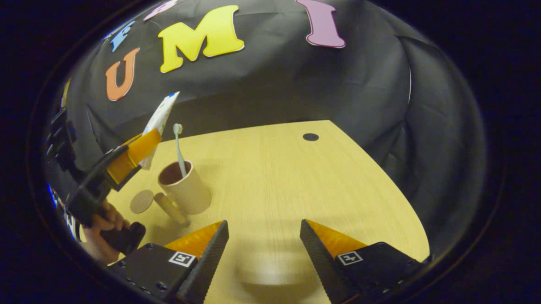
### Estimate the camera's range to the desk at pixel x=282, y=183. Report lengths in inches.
12.0 inches

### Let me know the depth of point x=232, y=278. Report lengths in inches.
5.3 inches

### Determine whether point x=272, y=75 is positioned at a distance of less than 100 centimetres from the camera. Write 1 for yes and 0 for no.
1

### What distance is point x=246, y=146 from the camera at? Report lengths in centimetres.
44.8 centimetres

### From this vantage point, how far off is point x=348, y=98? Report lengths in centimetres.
51.1 centimetres

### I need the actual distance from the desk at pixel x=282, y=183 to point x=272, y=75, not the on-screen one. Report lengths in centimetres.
39.2 centimetres

